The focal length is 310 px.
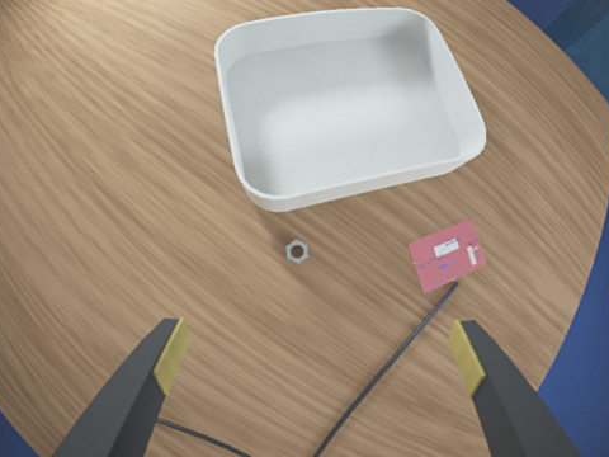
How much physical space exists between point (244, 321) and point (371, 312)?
0.122 meters

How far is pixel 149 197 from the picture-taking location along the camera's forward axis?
0.289m

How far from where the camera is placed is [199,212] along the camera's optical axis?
0.290m

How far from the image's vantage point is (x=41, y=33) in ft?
1.017

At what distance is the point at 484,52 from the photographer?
341mm

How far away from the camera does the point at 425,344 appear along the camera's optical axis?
286 millimetres

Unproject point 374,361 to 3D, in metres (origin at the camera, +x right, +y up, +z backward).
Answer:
(0.069, -0.131, -0.281)

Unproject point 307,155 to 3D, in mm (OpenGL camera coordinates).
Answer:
(3, 72, -300)

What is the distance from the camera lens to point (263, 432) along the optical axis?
265mm

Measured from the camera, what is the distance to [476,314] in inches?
11.52

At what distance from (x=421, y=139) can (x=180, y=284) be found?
292 millimetres

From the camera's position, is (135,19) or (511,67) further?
(511,67)

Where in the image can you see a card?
[447,255]

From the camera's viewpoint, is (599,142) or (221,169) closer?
(221,169)

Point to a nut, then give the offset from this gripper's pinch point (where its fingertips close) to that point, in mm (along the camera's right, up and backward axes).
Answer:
(297,244), offset (-11, 20, -187)

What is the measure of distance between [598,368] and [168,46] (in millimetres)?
2078

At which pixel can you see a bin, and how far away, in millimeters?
(343, 104), 310 millimeters

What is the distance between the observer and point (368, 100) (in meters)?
0.313

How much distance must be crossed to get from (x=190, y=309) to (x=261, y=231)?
10.3 centimetres

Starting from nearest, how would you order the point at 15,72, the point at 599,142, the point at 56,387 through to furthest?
the point at 56,387, the point at 15,72, the point at 599,142
